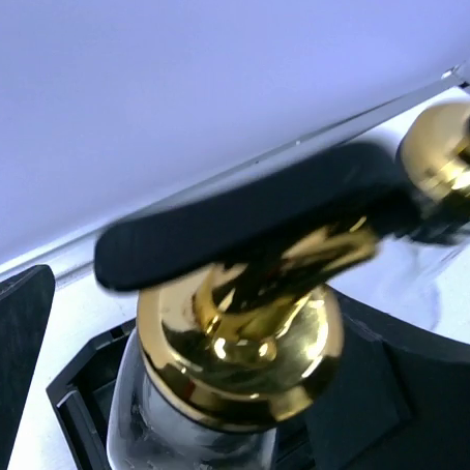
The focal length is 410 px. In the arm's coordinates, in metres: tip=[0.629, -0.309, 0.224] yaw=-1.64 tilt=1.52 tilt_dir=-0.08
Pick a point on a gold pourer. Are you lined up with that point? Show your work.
Gold pourer: at (443, 159)
Going straight down, the gripper lands at: (151, 400)
Gap right in the picture ~ 0.058 m
Gap up in the picture ~ -0.010 m (as if seen from straight overhead; perspective puts the point's pixel above the landing spot)
Picture right, in the arm's axes = (cos(yaw), sin(yaw)) = (cos(-1.64), sin(-1.64)) = (-0.069, -0.998)
Picture up, in the arm's axes = (-sin(yaw), cos(yaw)) = (0.998, -0.069)
Move = gap right * picture right + gap up * picture up = 0.058 * (-0.069, -0.998) + (-0.010) * (0.998, -0.069) = (-0.014, -0.057) m
Target = tip + move = (0.629, -0.309) + (-0.014, -0.057) = (0.615, -0.366) m
Distance to move = sqrt((-0.014)**2 + (-0.057)**2) = 0.059 m
Lined up (within 0.02 m)? 0.059 >= 0.02, so no
